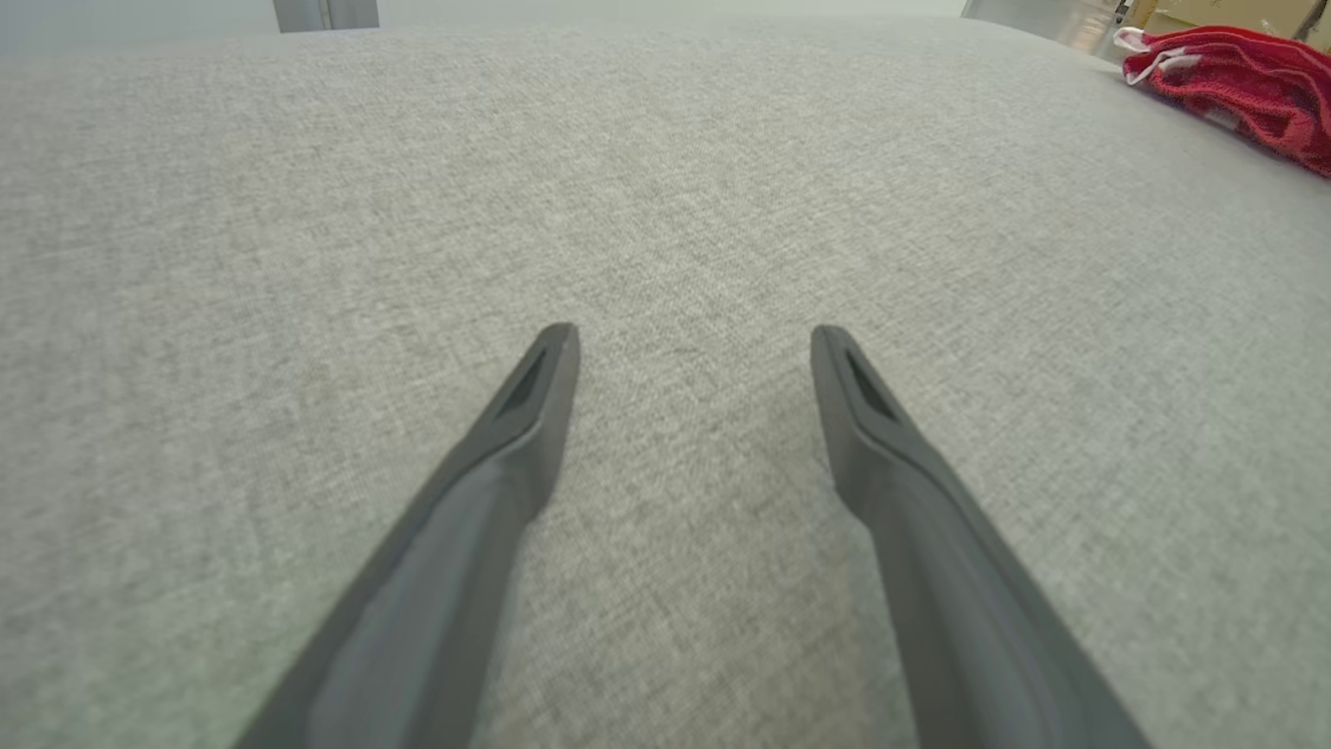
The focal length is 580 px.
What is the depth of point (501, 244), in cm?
12.2
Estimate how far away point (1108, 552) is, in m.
0.094
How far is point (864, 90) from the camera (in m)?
0.241
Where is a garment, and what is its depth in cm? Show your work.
Location: (1281, 101)
Edges: (1263, 145), (1288, 39)
Apparent size = √((1288 − 1263)² + (145 − 39)²) = 109 px
Actual size ≈ 5.8 cm
Depth = focal length × actual size ÷ apparent size = 580 × 5.8 ÷ 109 = 30.9 cm
